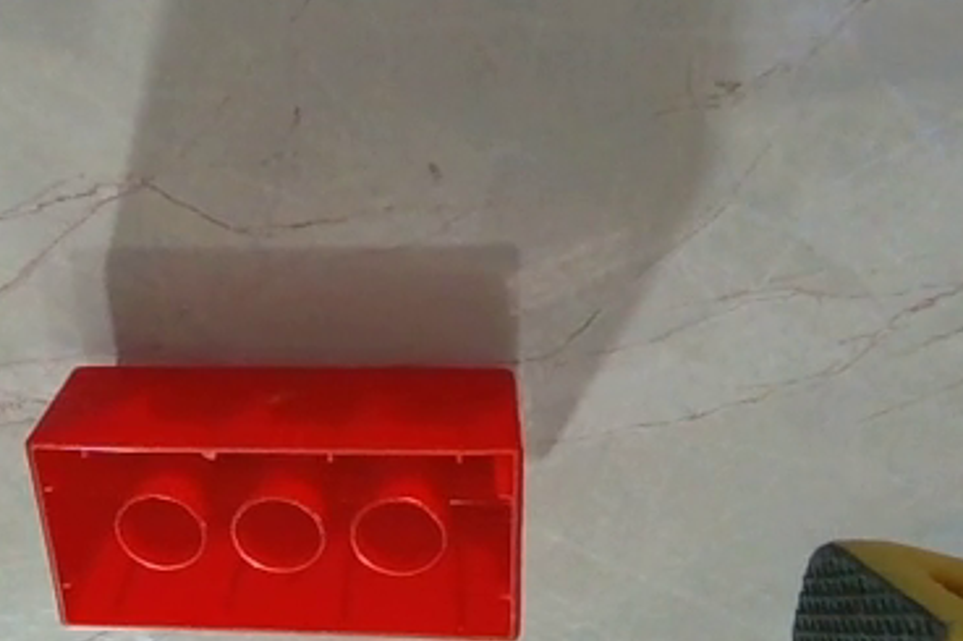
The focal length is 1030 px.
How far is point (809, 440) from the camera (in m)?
0.149
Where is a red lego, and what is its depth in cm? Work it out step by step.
Location: (344, 501)
Edges: (39, 499), (518, 505)
Size in the image = √((518 - 39)² + (505 - 499)²) = 479 px
Actual size ≈ 6.3 cm
Depth = focal length · actual size / size in the image = 1030 · 6.3 / 479 = 13.5 cm
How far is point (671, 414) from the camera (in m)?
0.149
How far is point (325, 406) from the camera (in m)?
0.134
